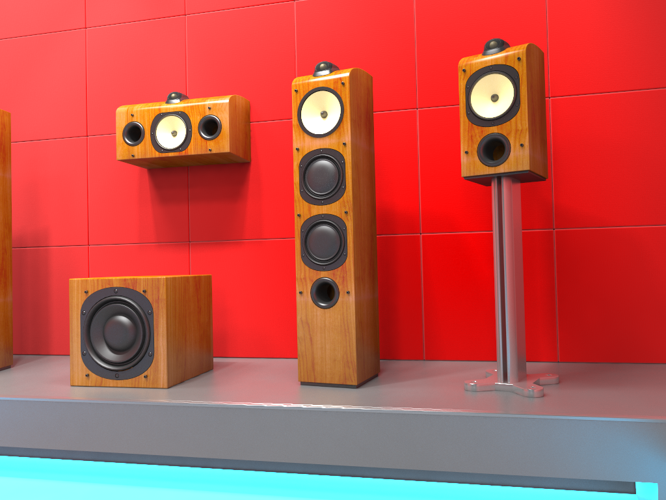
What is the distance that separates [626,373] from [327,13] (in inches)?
70.0

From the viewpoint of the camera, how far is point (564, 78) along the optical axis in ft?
7.15

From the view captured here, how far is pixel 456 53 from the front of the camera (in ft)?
7.45

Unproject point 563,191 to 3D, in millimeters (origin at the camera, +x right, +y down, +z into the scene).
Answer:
(868, -222, 2172)

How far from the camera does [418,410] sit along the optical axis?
150 centimetres

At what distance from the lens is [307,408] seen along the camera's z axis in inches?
61.5

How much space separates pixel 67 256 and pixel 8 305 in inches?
15.4

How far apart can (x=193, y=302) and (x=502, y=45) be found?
4.32 ft

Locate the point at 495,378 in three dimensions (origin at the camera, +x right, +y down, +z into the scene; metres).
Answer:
(0.50, 0.40, 1.78)

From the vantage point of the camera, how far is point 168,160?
238 centimetres

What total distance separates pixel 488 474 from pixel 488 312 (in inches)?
28.4

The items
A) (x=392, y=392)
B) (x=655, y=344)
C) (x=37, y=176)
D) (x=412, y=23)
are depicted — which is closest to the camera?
(x=392, y=392)

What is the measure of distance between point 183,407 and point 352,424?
1.61ft

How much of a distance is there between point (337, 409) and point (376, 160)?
1.13m

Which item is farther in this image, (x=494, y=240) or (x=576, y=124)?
(x=576, y=124)

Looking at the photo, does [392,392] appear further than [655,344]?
No

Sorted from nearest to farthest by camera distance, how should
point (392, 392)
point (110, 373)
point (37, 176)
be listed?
1. point (392, 392)
2. point (110, 373)
3. point (37, 176)

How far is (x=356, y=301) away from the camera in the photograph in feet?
5.92

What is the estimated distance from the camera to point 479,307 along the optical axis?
2233 millimetres

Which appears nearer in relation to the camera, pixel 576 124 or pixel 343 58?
pixel 576 124

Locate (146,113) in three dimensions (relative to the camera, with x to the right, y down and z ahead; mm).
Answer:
(-749, -547, 2317)

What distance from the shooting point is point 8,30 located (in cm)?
275

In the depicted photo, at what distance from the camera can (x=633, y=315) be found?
211 centimetres
